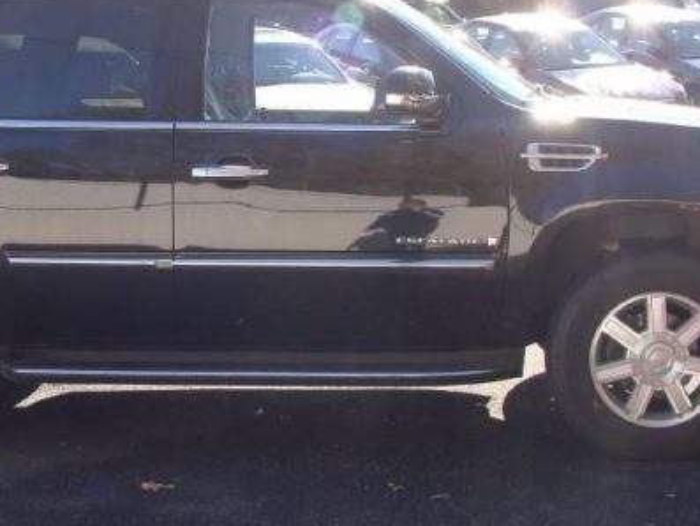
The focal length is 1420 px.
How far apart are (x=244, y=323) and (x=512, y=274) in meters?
1.10

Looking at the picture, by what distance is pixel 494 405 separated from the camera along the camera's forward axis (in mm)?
6792

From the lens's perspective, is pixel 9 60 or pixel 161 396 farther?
pixel 161 396

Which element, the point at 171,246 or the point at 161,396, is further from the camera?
the point at 161,396

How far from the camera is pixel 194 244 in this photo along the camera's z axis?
5.72 meters

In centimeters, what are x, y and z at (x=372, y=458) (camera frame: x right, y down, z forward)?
(9, 81, 597)

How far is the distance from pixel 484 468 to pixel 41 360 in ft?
6.14

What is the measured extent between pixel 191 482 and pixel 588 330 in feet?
5.56

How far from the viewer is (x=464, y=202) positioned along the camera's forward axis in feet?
18.7

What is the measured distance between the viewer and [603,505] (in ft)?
17.6

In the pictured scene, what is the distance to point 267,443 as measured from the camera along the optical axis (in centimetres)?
620

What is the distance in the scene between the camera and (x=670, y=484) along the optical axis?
5.59 meters

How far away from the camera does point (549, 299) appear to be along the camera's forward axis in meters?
5.86

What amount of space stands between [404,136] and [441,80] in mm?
288

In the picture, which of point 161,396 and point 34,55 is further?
point 161,396

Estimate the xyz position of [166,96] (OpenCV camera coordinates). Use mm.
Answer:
(-752, -683, 5749)

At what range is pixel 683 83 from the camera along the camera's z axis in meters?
18.1

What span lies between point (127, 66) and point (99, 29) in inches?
8.3

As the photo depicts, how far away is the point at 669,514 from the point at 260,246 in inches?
73.0

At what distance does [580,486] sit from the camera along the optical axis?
560 centimetres

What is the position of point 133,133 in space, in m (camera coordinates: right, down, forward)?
(-0.88, -0.53, 5.71)
